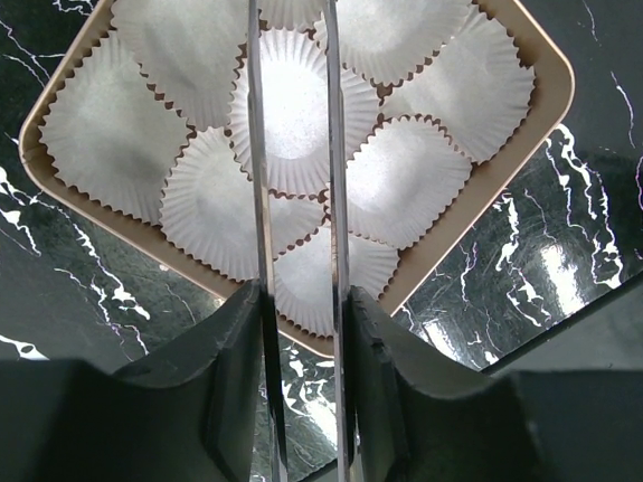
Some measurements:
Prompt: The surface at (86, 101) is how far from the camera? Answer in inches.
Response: 7.4 in

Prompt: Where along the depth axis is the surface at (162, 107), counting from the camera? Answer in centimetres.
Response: 19.8 cm

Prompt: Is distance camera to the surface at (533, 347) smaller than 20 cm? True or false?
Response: false

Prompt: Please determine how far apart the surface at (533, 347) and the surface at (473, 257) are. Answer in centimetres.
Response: 9.6 cm

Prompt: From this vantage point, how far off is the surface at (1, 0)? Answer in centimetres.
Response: 19.6 cm

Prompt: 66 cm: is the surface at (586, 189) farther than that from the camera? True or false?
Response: false

